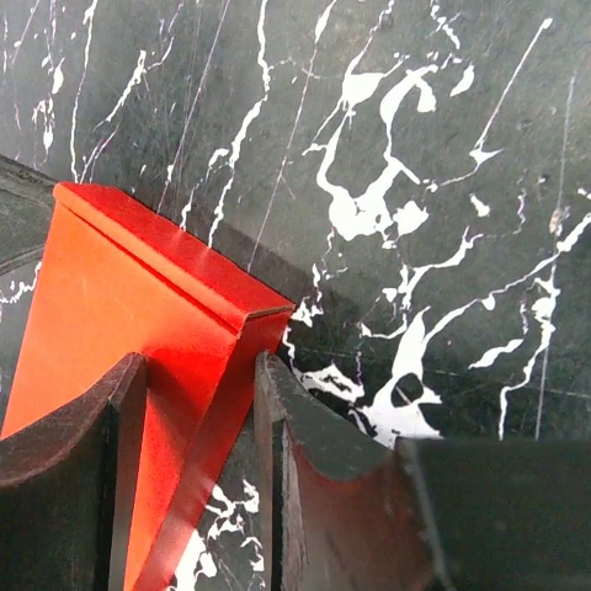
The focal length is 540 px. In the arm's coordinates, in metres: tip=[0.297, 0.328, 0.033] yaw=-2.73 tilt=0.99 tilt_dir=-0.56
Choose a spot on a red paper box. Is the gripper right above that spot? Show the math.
Red paper box: pixel (140, 292)
Spot straight below the gripper: (199, 364)
Offset right in the picture ≈ -0.012 m
Offset up in the picture ≈ 0.020 m
Picture right, in the arm's axes = (cos(yaw), sin(yaw)) = (cos(-2.73), sin(-2.73)) = (-0.916, -0.400)
Picture up, in the arm's axes = (-sin(yaw), cos(yaw)) = (0.400, -0.916)
Move = offset right × picture right + offset up × picture up = -0.012 × (-0.916, -0.400) + 0.020 × (0.400, -0.916) = (0.019, -0.014) m
New position = tip + move = (0.297, 0.328) + (0.019, -0.014) = (0.316, 0.314) m
Length of the move = √(0.019² + (-0.014)²) = 0.024 m
Lined up (within 0.02 m)? 0.024 ≥ 0.02, so no
